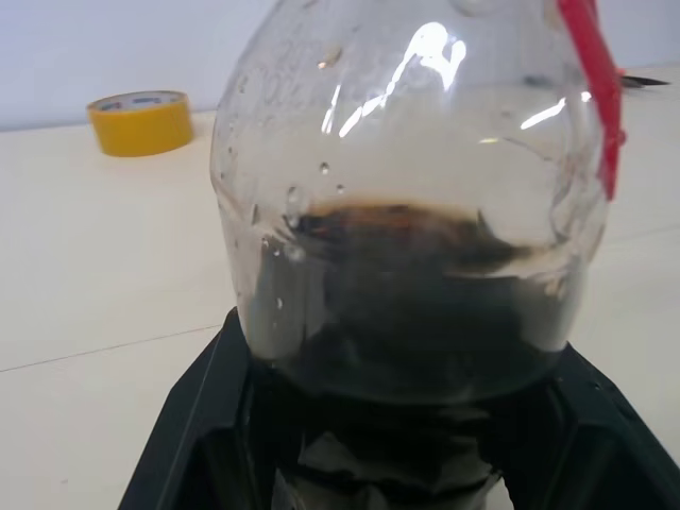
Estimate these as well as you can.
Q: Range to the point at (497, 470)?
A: 7.1 cm or so.
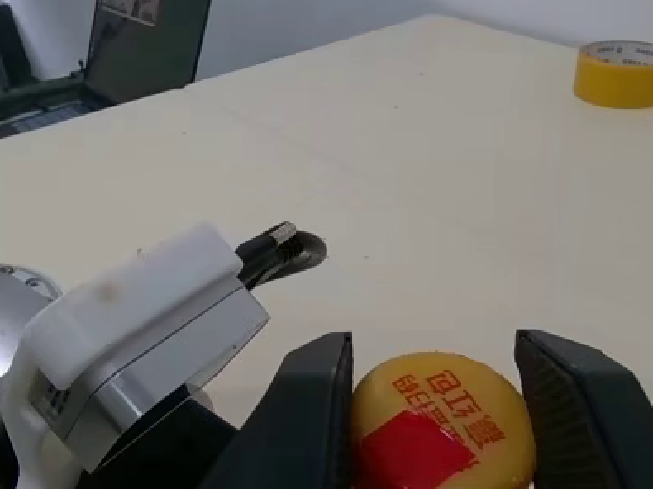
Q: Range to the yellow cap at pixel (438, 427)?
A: 8.3 cm or so.
